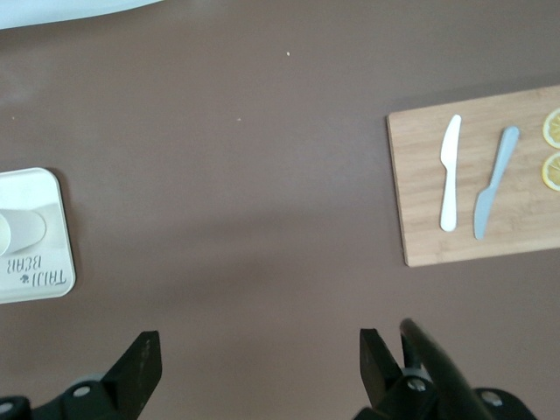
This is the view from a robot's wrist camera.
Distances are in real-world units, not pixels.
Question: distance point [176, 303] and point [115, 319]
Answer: approximately 0.115m

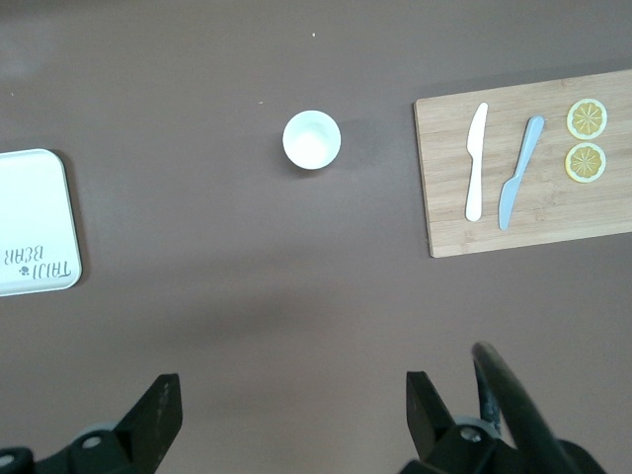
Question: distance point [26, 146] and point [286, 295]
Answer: approximately 0.469m

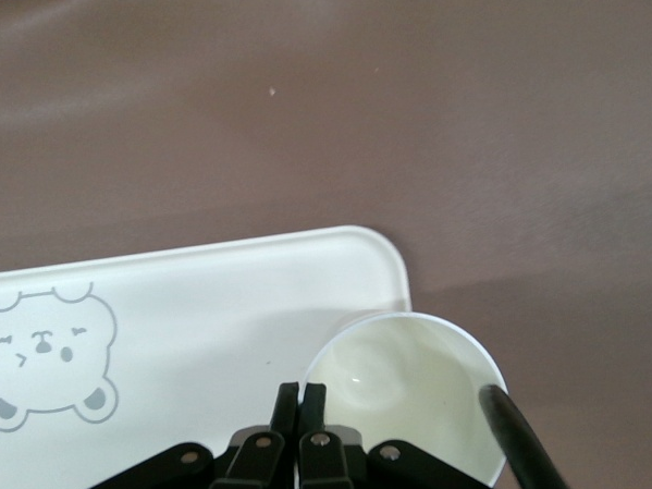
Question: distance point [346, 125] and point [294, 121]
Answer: approximately 0.032m

